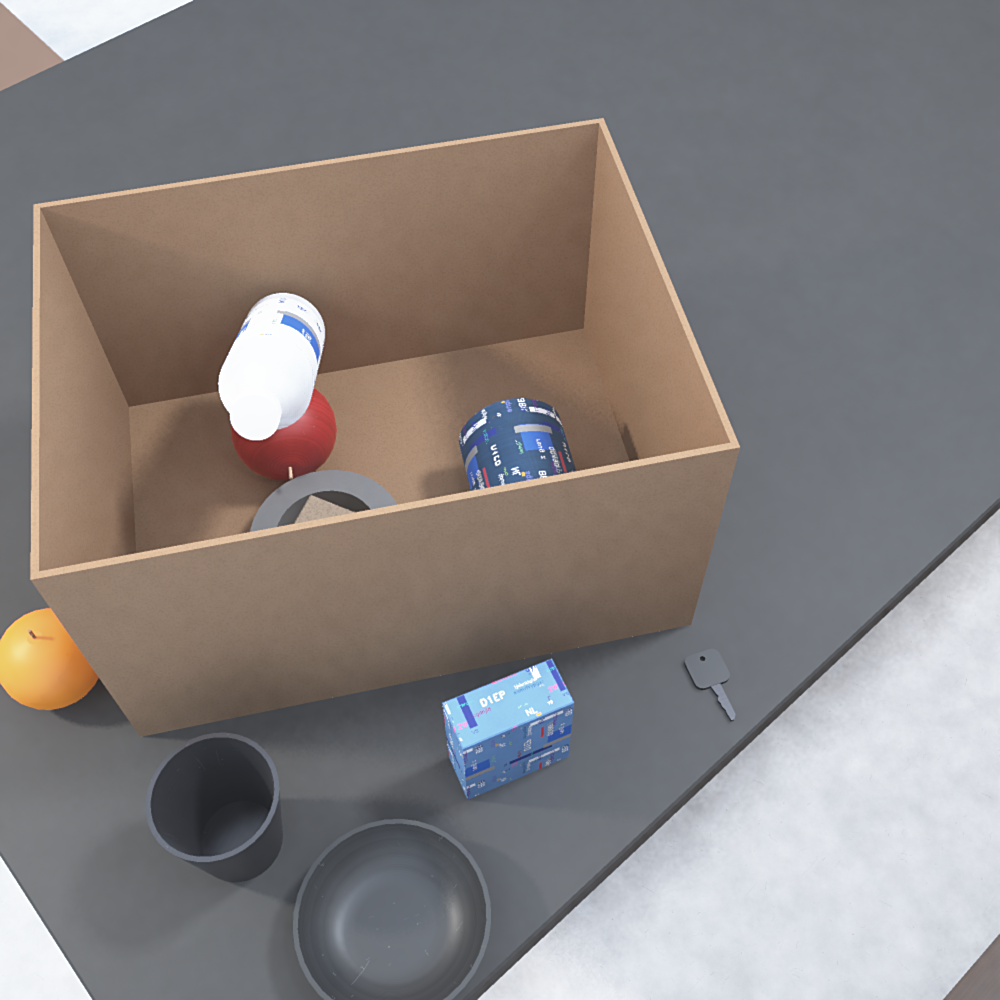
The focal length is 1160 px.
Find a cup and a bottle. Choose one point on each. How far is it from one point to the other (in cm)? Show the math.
Cup: at (218, 806), depth ≈ 76.8 cm
Bottle: at (272, 365), depth ≈ 74.4 cm
Difference across the image ≈ 29.3 cm
Depth difference = 76.8 − 74.4 = 2.4 cm
Distance = √(difference across the image² + depth difference²) = √(29.3² + 2.4²) = 29.4 cm
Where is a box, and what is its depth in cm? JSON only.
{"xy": [509, 728], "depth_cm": 70.7}
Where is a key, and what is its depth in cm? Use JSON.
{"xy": [710, 676], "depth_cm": 82.2}
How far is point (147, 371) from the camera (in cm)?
93.3
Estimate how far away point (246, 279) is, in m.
0.875
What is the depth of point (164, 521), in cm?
89.9
